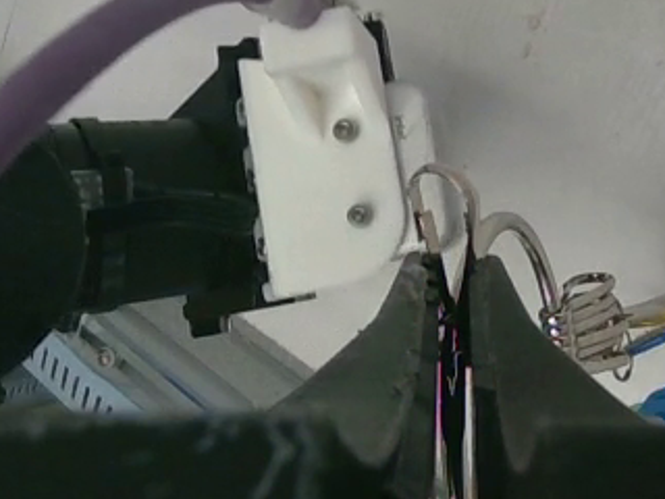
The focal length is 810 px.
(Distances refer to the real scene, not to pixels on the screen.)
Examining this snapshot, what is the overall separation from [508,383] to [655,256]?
0.25 meters

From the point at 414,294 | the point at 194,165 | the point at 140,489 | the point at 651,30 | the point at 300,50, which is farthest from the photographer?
the point at 651,30

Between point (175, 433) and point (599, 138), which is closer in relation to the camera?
point (175, 433)

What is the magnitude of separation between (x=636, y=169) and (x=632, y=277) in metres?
0.04

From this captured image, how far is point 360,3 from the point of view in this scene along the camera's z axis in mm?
384

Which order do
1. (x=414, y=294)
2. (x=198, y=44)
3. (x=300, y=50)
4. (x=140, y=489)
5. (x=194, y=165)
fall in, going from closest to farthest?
(x=140, y=489), (x=414, y=294), (x=300, y=50), (x=194, y=165), (x=198, y=44)

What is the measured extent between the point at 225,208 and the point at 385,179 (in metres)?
0.07

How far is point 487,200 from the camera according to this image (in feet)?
1.16

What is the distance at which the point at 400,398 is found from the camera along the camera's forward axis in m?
0.08

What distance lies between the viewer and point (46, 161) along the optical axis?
0.17 metres

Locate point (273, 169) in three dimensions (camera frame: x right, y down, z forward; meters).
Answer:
(-0.013, -0.019, 0.193)

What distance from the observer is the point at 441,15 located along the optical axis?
36.0cm

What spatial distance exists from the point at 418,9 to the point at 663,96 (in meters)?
0.12

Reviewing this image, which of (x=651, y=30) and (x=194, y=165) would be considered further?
(x=651, y=30)

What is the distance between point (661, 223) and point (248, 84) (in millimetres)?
192

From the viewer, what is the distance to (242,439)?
0.04 meters

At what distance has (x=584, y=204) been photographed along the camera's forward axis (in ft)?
1.07

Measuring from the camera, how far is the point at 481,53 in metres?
0.35

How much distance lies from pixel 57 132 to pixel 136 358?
28.2 centimetres

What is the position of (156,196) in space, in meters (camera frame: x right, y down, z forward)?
(-0.049, -0.016, 0.241)

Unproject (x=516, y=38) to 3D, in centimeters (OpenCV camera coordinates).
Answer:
(7.9, -9.2, 33.9)

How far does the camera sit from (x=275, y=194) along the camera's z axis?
0.636ft

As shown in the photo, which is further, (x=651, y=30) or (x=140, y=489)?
(x=651, y=30)
